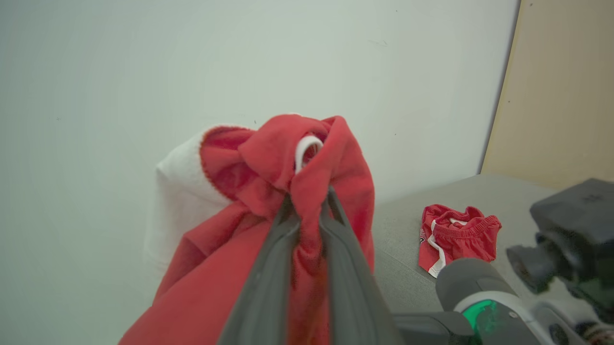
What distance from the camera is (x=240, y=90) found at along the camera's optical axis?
0.552m

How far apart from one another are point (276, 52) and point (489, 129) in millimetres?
1292

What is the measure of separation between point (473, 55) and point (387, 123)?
603 mm

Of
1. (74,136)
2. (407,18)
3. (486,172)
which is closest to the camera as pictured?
(74,136)

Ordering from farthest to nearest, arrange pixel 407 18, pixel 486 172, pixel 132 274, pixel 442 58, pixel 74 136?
pixel 486 172 → pixel 442 58 → pixel 407 18 → pixel 132 274 → pixel 74 136

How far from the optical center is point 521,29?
1056 millimetres

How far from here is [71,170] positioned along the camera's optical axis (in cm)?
42.6

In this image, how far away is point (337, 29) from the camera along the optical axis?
635mm

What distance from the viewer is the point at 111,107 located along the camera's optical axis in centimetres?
43.1

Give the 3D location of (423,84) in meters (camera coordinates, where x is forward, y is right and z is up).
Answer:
(0.901, 0.442, 0.394)

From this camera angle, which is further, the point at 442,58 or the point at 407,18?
the point at 442,58

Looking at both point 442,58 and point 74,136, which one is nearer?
point 74,136

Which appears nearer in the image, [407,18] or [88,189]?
[88,189]

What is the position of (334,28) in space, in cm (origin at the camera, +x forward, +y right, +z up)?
(63.0, 6.6, 43.1)

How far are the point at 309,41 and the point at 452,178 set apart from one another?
107.5 cm

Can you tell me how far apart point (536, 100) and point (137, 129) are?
5.192ft

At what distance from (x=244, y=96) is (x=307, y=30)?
0.789 feet

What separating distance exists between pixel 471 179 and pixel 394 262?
85.8 centimetres

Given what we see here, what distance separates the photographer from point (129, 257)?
52.9 centimetres

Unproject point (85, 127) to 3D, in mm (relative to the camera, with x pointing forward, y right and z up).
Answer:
(419, -432, 110)

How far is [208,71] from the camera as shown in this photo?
0.503 meters

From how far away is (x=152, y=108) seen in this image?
469 mm

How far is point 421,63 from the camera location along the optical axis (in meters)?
0.858
